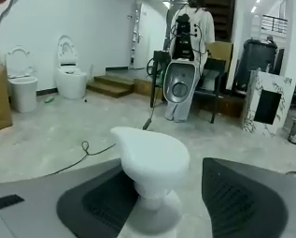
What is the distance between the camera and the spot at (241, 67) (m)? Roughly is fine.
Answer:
2.0m
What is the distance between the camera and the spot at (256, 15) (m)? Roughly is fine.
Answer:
2.1m
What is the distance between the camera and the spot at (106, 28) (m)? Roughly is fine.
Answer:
2.8m
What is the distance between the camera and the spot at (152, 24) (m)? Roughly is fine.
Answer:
4.3m
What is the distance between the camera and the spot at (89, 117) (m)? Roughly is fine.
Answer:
1.7m
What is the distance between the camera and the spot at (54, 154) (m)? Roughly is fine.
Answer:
1.1m
